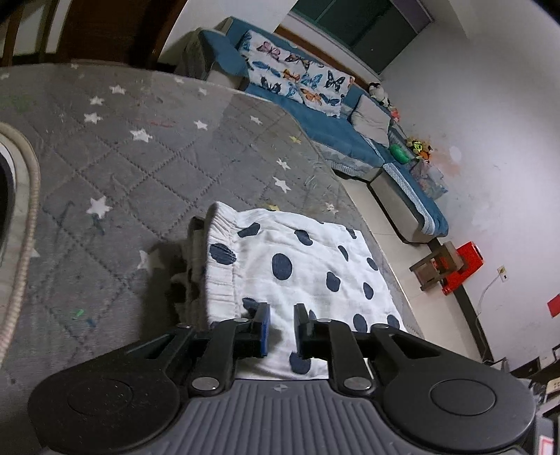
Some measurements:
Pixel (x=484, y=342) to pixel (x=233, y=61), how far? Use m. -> About 3.55 metres.
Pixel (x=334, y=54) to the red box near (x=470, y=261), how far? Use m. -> About 2.76 metres.
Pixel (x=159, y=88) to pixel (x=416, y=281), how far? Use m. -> About 2.34 metres.
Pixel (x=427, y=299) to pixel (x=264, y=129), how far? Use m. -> About 2.24 metres.
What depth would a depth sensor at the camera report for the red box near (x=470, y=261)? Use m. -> About 2.24 metres.
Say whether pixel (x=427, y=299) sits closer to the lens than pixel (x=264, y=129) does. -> No.
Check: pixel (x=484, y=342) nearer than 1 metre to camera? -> No.
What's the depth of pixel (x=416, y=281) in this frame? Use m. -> About 2.10 metres.
